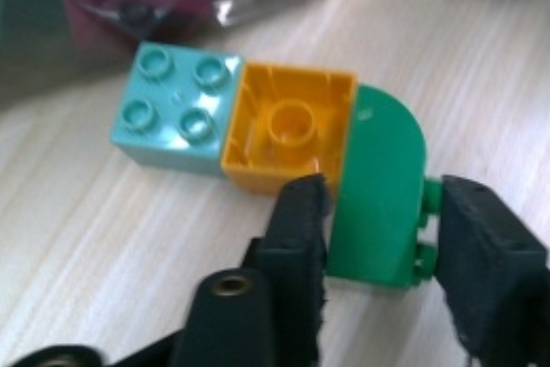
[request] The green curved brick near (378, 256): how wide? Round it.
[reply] 2 centimeters
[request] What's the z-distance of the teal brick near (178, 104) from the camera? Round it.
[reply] 13 centimeters
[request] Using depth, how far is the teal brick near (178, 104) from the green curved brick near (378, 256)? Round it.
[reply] 7 centimeters
